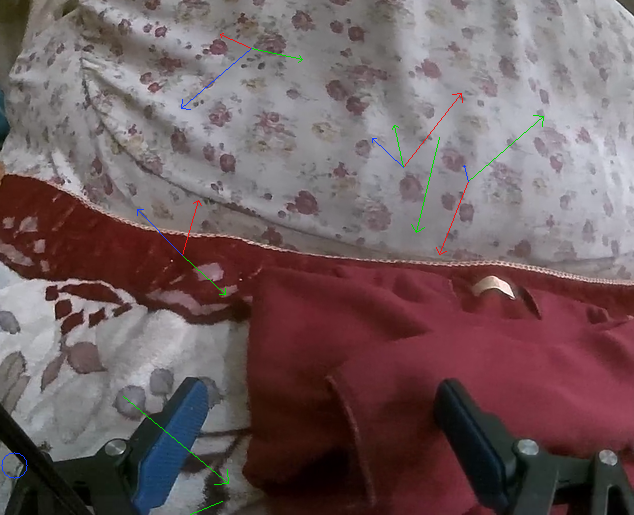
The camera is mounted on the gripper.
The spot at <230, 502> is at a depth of 4.6 inches.
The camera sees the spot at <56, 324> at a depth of 9.1 inches.
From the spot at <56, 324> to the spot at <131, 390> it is 6.3 inches.
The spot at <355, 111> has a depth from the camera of 12.2 inches.
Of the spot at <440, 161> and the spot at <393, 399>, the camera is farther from the spot at <440, 161>.
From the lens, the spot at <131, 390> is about 6.4 inches away.
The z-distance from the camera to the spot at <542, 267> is 12.8 inches.
